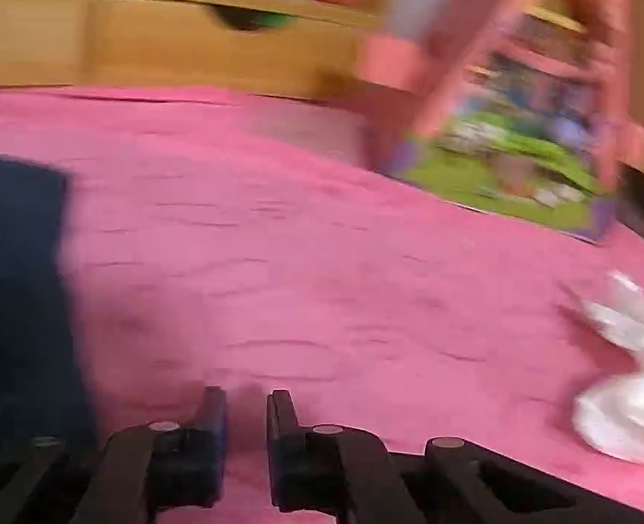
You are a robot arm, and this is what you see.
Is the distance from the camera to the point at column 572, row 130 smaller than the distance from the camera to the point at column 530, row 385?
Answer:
Nope.
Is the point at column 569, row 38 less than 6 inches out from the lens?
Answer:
Nope.
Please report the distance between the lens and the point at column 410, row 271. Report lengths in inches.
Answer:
11.4
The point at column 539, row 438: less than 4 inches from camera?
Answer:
Nope.
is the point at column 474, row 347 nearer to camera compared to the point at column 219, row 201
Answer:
Yep.
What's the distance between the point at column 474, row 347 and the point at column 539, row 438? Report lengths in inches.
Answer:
2.2
